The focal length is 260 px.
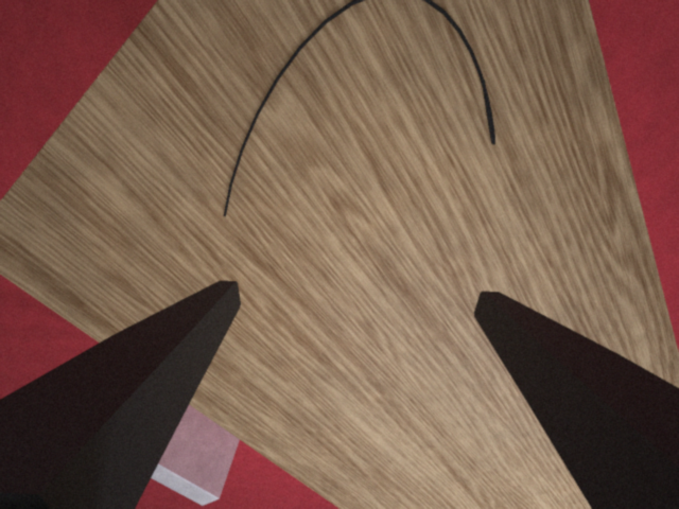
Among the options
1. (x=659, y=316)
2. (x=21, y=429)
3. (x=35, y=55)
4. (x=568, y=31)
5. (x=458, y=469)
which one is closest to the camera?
(x=21, y=429)

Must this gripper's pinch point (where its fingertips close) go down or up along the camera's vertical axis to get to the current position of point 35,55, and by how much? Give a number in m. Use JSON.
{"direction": "up", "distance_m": 0.595}

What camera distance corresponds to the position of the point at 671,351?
15.19 inches

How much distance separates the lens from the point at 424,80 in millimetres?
248

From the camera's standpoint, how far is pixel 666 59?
0.72 m

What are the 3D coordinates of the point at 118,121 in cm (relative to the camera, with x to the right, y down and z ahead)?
(-23.0, -13.8, 26.9)

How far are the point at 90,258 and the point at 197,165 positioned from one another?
0.20 m

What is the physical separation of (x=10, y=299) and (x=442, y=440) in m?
1.76

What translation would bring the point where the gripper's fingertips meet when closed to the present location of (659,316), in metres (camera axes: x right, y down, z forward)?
(0.437, 0.068, 0.252)

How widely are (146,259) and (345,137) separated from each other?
0.969ft

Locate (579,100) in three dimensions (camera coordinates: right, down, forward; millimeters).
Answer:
(235, -151, 253)

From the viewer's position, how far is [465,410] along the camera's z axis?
452 millimetres

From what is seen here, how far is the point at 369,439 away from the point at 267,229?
0.45 meters

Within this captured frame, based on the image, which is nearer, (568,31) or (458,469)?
(568,31)

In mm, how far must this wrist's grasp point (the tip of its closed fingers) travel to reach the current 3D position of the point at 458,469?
643

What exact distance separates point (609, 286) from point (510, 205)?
19.2cm

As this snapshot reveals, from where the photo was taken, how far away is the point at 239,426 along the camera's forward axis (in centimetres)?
48.5

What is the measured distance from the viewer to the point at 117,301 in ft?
1.21

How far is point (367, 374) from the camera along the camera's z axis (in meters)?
0.42

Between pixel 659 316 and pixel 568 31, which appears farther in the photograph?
pixel 659 316

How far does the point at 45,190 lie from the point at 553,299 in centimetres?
65.0

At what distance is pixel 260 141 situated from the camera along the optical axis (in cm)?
27.4

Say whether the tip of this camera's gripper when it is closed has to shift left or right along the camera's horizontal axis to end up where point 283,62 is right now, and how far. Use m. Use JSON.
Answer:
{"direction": "left", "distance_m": 0.060}

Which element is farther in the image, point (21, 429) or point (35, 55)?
point (35, 55)

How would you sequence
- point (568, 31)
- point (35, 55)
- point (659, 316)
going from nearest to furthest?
point (568, 31) < point (659, 316) < point (35, 55)

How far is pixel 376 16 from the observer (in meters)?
0.23

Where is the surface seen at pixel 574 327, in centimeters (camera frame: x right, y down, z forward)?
(33.6, 10.4, 37.0)
